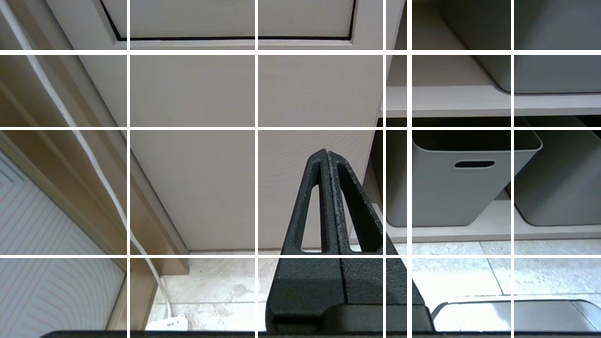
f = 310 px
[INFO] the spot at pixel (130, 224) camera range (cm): 59.8
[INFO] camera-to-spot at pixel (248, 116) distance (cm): 47.0
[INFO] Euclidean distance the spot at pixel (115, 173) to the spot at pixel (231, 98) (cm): 23.7
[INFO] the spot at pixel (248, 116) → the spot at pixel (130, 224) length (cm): 34.2
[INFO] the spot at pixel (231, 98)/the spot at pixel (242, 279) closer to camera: spot at pixel (231, 98)
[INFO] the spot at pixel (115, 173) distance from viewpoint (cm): 49.6
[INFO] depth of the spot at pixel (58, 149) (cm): 43.4
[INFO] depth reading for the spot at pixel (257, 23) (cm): 38.2
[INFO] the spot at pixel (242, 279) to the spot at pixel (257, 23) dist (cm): 62.2
